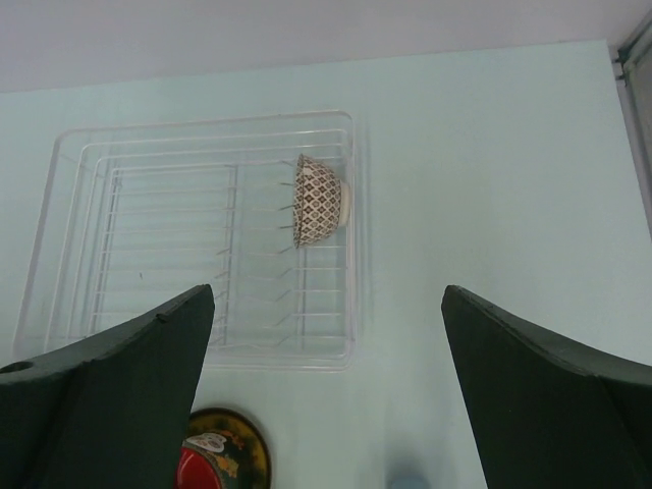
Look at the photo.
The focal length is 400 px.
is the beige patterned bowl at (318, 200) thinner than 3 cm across no
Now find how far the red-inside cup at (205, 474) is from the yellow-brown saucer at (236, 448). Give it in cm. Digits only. 7.4
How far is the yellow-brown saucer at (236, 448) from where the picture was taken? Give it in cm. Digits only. 46.4
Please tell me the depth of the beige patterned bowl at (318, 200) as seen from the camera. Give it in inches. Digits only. 18.3
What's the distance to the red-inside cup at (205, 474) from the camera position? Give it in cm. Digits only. 39.2
